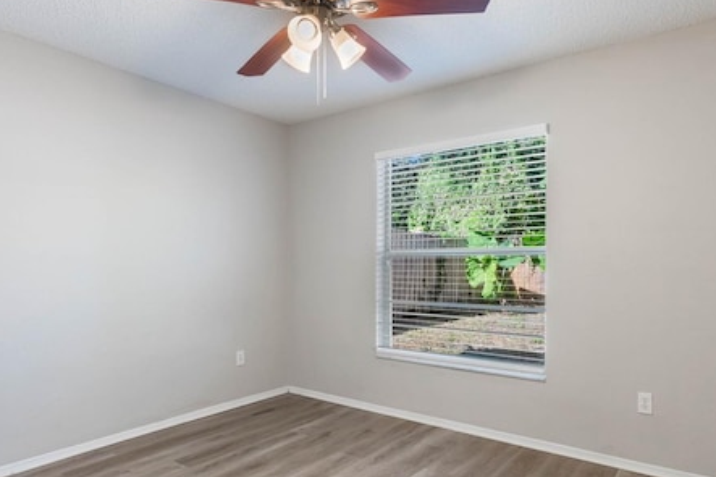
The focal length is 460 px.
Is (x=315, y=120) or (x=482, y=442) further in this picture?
(x=315, y=120)

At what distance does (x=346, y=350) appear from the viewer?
3872 mm

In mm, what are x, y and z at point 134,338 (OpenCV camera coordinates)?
(-1515, 704, 3310)

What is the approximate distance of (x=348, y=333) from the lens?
12.7 ft

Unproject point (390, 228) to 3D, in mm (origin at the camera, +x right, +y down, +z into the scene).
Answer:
(282, -69, 3774)

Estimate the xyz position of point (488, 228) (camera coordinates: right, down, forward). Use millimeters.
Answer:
(928, -62, 3162)

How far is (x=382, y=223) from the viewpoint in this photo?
12.4 feet

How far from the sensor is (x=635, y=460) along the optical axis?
2383mm

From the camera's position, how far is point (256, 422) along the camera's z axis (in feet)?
11.2

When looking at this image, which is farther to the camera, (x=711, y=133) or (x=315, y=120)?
(x=315, y=120)

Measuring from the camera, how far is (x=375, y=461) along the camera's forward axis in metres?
2.66

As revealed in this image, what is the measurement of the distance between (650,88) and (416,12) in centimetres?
154

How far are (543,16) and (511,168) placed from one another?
0.95 m

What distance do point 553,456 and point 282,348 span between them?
250cm

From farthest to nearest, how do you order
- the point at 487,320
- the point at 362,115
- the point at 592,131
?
1. the point at 362,115
2. the point at 487,320
3. the point at 592,131

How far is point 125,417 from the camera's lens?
10.6 feet

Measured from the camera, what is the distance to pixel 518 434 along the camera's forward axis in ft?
9.33

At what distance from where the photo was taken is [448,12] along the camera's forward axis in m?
1.84

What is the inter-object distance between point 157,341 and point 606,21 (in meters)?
3.49

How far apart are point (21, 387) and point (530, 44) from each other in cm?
354

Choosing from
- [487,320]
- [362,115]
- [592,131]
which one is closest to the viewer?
[592,131]

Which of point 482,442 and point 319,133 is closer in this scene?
point 482,442

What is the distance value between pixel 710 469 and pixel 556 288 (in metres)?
1.23
